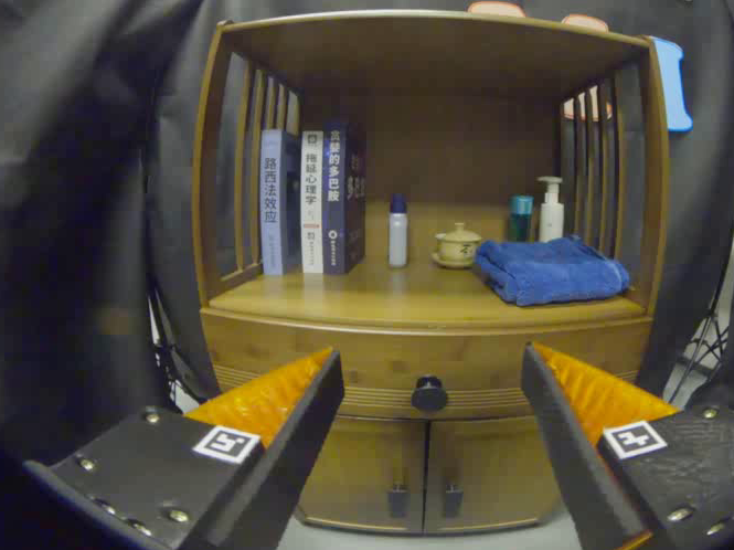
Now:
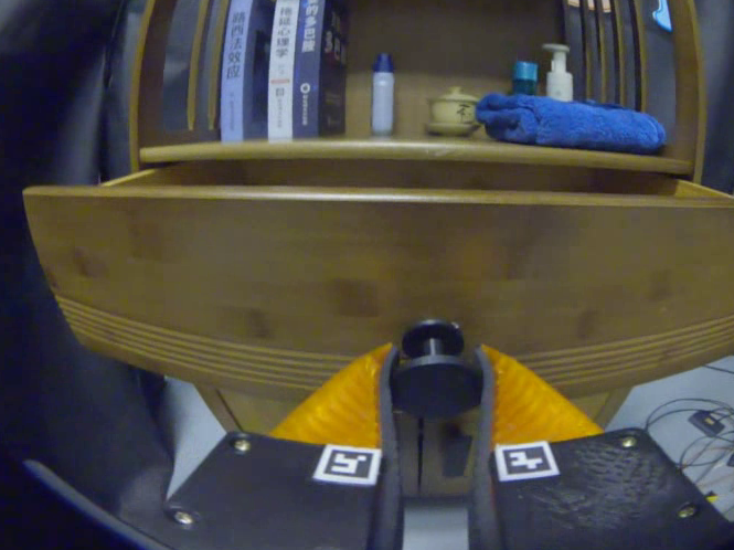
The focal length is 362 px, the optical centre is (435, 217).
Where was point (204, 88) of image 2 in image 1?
[247, 228]
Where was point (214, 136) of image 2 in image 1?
[258, 273]
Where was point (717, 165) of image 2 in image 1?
[706, 252]
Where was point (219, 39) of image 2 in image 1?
[254, 179]
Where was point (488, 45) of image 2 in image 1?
[490, 172]
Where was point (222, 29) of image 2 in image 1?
[256, 170]
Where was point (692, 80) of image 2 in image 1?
[655, 238]
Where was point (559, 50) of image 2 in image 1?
[552, 182]
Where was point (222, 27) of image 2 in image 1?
[256, 167]
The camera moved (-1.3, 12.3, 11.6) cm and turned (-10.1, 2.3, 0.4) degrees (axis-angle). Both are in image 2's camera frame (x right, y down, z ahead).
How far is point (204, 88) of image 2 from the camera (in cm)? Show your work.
In image 1: (247, 228)
Lens distortion: too large to triangulate
Estimated depth ≈ 34.7 cm
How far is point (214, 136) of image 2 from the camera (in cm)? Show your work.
In image 1: (258, 273)
Lens distortion: too large to triangulate
Estimated depth ≈ 38.4 cm
